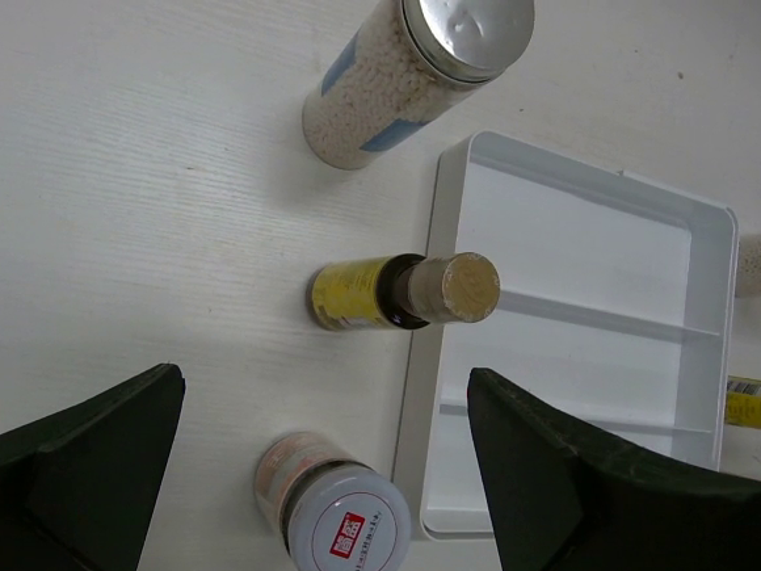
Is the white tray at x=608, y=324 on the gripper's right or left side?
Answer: right
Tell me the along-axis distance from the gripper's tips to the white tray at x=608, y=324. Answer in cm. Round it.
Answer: 18
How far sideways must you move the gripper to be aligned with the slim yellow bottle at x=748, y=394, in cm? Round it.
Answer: right 34
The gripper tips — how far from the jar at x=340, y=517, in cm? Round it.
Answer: 12
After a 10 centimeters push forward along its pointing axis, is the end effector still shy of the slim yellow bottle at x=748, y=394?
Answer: yes
